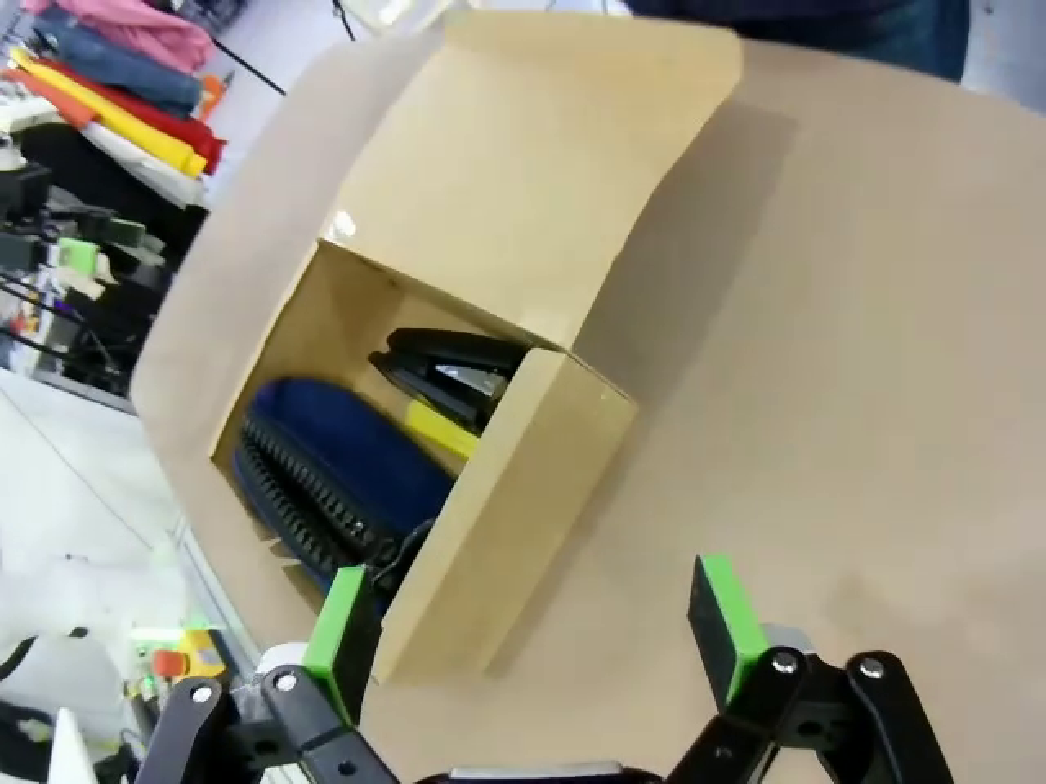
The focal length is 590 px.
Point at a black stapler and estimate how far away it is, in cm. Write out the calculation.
Position in the image: (455, 371)
Edges: (421, 401), (460, 331)
Size in the image = √((460 − 421)² + (401 − 331)²) = 80 px
True size ≈ 5.1 cm
Depth = focal length × true size ÷ size in the image = 590 × 5.1 ÷ 80 = 37.6 cm
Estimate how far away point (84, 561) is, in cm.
63.0
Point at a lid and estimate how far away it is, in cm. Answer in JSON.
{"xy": [499, 187], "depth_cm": 30.6}
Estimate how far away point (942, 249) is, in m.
0.246
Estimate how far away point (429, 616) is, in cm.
25.6
